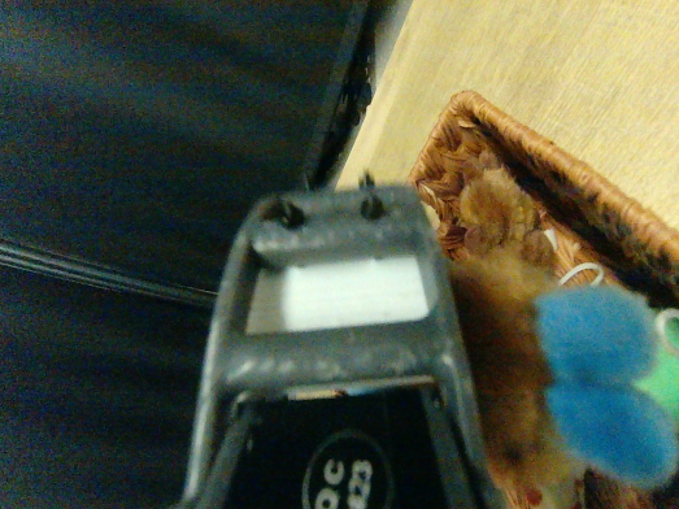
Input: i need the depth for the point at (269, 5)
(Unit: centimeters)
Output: The point at (269, 5) has a depth from the camera of 52.8 cm.
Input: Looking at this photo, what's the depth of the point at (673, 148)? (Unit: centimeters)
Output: The photo places the point at (673, 148) at a depth of 18.6 cm.
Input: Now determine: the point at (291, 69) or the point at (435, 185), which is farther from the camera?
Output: Of the pair the point at (291, 69) and the point at (435, 185), the one farther out is the point at (291, 69).
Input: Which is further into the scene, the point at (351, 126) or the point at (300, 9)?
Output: Out of the point at (351, 126) and the point at (300, 9), the one further from the camera is the point at (351, 126).
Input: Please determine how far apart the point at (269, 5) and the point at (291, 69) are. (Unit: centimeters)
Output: The vector from the point at (269, 5) to the point at (291, 69) has a length of 8.8 cm.
